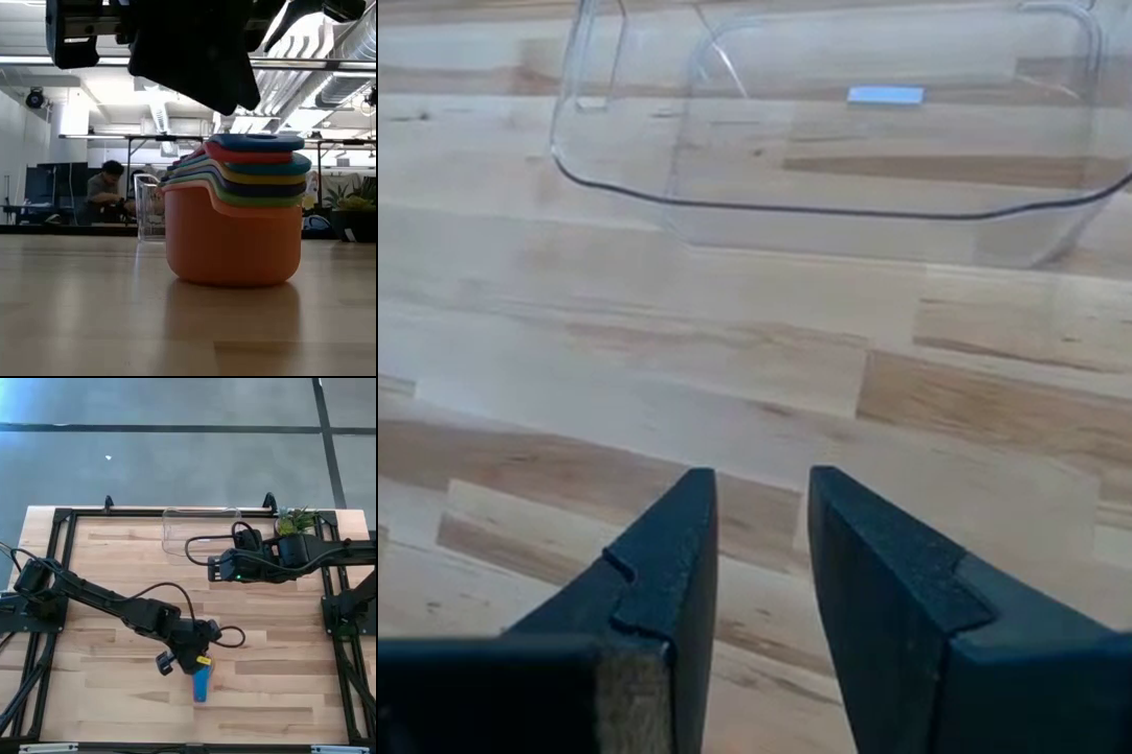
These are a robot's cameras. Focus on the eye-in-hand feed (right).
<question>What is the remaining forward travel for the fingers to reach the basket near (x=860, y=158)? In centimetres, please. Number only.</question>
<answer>30.5</answer>
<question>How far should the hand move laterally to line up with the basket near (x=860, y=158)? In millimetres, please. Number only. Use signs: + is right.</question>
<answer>+76</answer>
